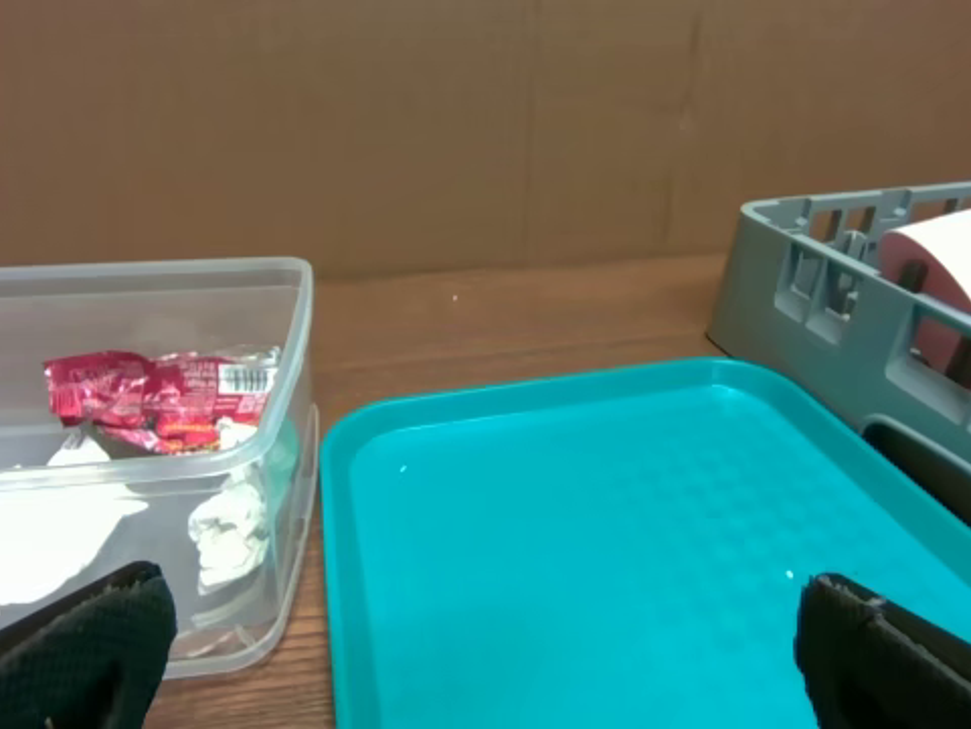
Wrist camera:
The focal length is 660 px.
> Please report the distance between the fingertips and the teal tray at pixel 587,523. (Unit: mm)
252
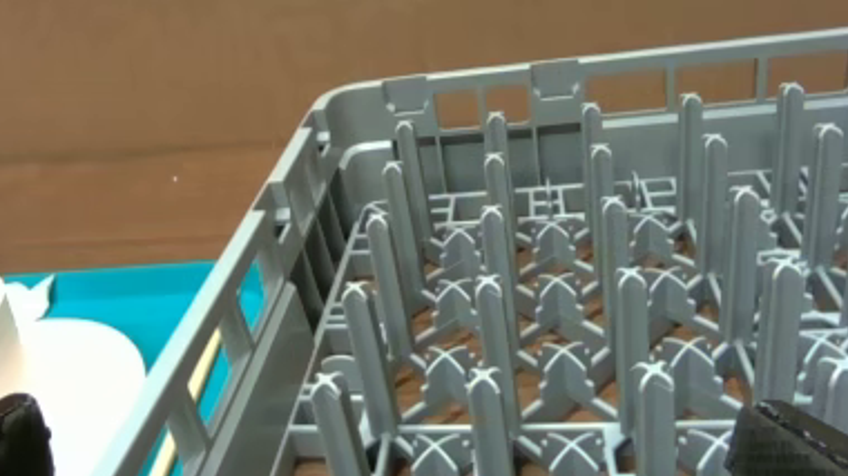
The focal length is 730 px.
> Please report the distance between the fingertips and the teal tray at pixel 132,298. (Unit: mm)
417
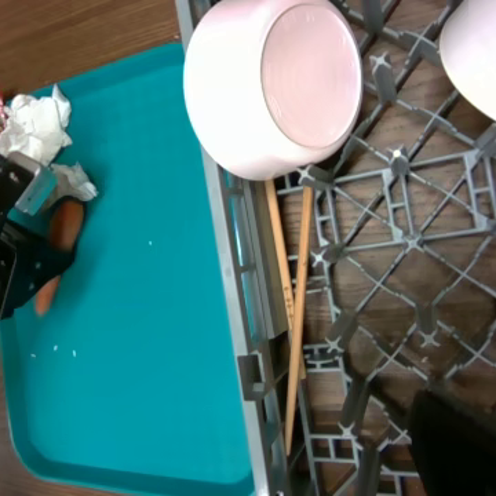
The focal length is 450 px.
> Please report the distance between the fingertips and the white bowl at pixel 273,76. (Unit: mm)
198
